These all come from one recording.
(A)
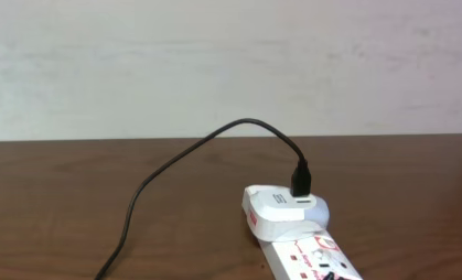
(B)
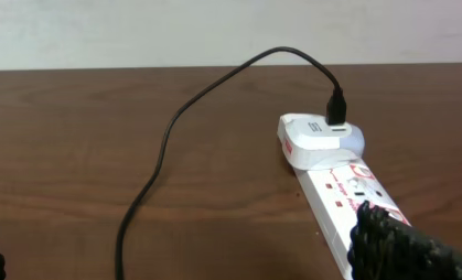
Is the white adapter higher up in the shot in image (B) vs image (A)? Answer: yes
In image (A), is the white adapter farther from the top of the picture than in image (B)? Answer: yes
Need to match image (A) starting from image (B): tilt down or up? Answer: up
